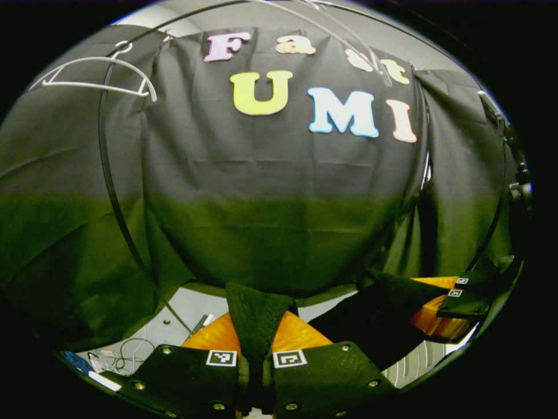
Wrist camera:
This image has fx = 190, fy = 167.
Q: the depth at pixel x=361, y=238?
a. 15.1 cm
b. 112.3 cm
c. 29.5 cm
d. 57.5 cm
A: b. 112.3 cm
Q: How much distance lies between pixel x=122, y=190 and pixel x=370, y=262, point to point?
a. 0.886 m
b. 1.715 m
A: b. 1.715 m
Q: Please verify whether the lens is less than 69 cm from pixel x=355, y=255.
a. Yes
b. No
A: b. No
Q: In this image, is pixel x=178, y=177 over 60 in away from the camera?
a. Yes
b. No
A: b. No
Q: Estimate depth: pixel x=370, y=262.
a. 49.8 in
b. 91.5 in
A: a. 49.8 in
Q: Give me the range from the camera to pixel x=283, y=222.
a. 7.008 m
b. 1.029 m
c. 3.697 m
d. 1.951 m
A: b. 1.029 m
